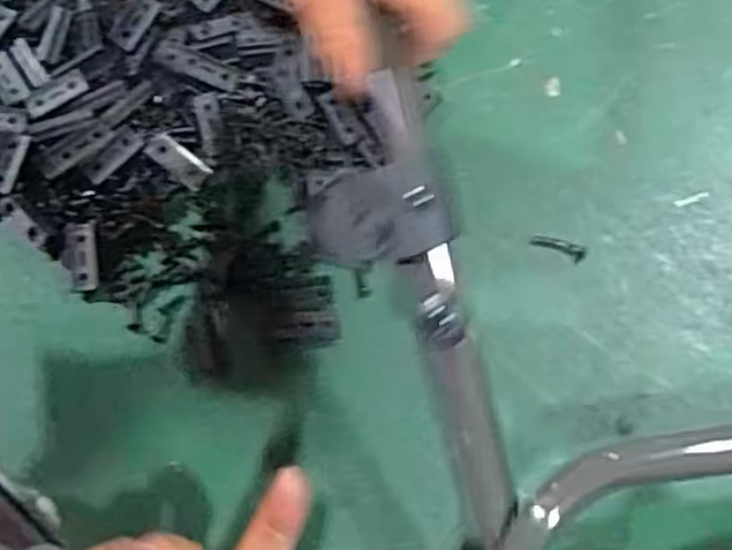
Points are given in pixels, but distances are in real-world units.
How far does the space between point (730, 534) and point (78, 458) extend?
12.43 inches

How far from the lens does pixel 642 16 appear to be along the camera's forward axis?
51.8 centimetres

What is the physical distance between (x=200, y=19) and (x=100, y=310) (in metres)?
0.179

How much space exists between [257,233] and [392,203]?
0.393 ft

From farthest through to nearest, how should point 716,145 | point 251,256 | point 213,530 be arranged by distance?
point 716,145
point 251,256
point 213,530

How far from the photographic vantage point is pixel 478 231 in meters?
0.452

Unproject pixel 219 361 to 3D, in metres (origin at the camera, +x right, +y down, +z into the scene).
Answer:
(-0.074, 0.043, 0.418)

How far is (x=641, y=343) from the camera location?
443 mm

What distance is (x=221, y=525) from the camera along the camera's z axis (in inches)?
15.59

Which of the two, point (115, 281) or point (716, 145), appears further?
point (716, 145)

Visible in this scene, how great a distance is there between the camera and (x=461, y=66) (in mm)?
491

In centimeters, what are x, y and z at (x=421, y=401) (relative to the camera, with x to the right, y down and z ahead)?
(2.8, 6.3, 42.2)

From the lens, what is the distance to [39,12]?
46.2 centimetres

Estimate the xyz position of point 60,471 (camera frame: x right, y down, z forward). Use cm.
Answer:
(-14.5, 9.1, 39.7)

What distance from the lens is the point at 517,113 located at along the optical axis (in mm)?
487

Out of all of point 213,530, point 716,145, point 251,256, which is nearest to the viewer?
point 213,530

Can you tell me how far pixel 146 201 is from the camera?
0.440 meters

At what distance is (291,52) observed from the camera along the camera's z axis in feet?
1.491

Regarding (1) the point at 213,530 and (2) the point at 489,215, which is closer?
(1) the point at 213,530

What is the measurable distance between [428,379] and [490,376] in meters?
0.032

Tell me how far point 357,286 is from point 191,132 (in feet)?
0.418

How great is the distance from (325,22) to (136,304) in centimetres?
18.6

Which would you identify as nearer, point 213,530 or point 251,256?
point 213,530
